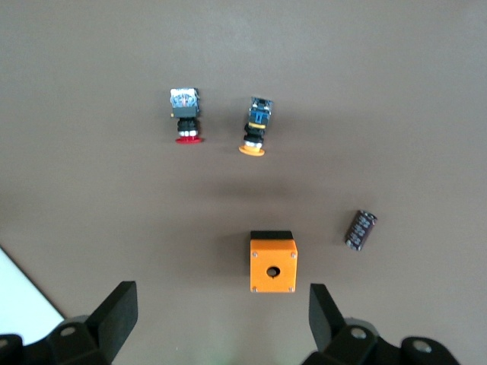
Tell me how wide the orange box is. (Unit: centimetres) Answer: 7.4 centimeters wide.
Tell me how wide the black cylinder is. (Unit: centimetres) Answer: 3.2 centimeters wide.
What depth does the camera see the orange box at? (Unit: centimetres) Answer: About 45.5 centimeters from the camera.
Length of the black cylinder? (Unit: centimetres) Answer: I'd guess 6.6 centimeters.
